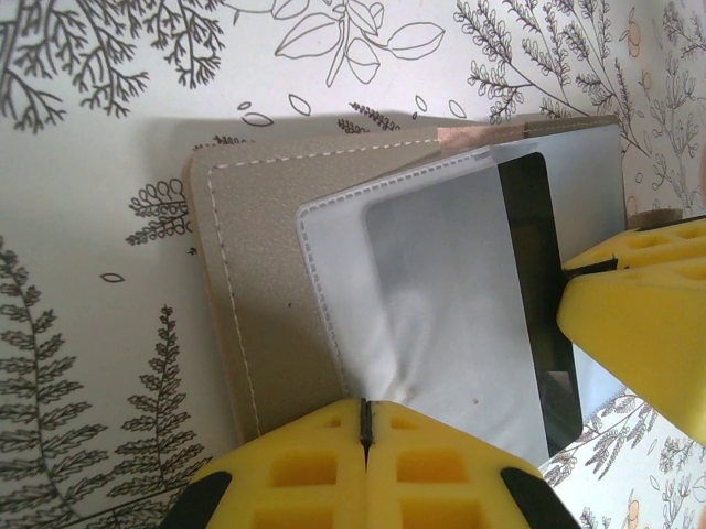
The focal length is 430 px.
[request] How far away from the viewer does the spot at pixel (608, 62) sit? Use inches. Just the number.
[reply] 6.3
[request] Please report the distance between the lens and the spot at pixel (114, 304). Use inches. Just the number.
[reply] 2.8
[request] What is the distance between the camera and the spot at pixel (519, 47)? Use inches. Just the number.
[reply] 5.1
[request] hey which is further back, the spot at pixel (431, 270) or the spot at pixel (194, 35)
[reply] spot at pixel (431, 270)
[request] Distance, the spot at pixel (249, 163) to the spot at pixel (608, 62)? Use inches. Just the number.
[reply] 6.0
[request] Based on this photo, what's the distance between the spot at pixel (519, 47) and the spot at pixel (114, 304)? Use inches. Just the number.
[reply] 5.1
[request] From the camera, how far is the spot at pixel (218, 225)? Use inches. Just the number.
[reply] 3.0
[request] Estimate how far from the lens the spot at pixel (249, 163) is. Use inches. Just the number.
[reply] 3.1
